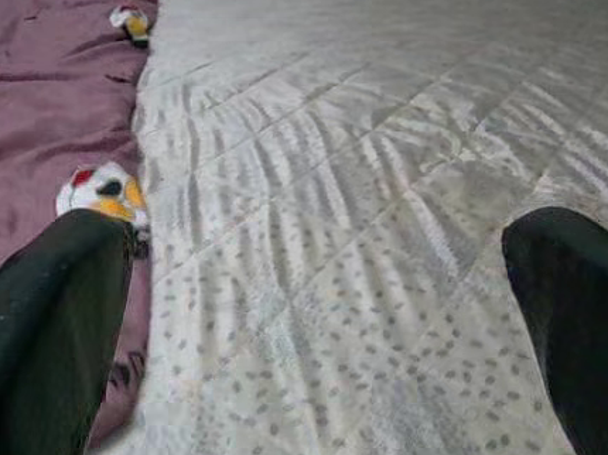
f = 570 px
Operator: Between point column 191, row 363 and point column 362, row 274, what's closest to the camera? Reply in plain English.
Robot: point column 191, row 363
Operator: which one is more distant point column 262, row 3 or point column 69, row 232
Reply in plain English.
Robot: That's point column 262, row 3.
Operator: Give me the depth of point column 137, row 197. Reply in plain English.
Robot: It's 19.9 inches away.
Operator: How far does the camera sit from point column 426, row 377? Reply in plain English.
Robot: 15.2 inches or so.
